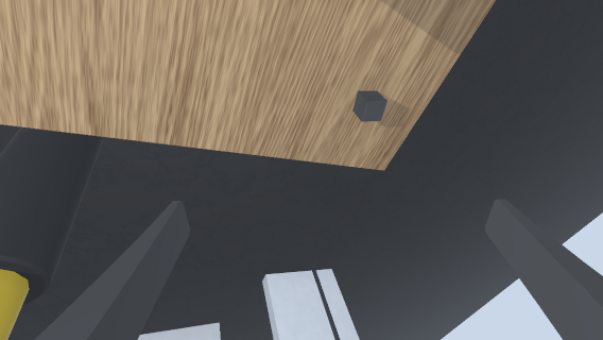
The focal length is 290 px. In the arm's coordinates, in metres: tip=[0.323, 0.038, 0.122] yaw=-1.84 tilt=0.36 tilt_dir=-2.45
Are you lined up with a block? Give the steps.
Block: pixel (369, 106)
Where the gripper would land: (257, 44)
Offset right in the image ≈ 0.093 m
Offset up in the image ≈ -0.058 m
Image right, in the arm's axes = (cos(yaw), sin(yaw)) = (cos(-1.84), sin(-1.84)) = (-0.266, -0.964)
Image up, in the arm's axes = (-sin(yaw), cos(yaw)) = (0.964, -0.266)
Move = offset right · image right + offset up · image up = 0.093 · (-0.266, -0.964) + (-0.058) · (0.964, -0.266) = (-0.081, -0.074) m
Target = tip + move = (0.323, 0.038) + (-0.081, -0.074) = (0.242, -0.036) m
Distance to move = √((-0.081)² + (-0.074)²) = 0.110 m
Lined up (within 0.02 m)? 0.110 ≥ 0.02, so no
